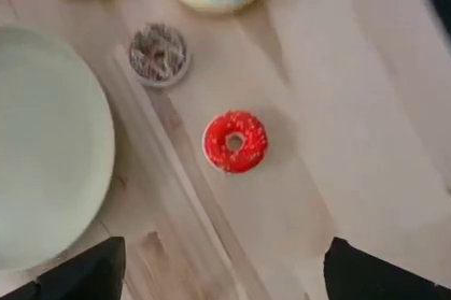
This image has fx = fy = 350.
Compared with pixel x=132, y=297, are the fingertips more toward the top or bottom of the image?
top
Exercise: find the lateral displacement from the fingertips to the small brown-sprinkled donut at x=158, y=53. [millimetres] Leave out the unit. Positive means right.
-44
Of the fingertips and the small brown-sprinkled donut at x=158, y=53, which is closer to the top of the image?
the small brown-sprinkled donut at x=158, y=53
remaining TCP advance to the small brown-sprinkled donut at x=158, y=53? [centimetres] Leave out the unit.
21.8
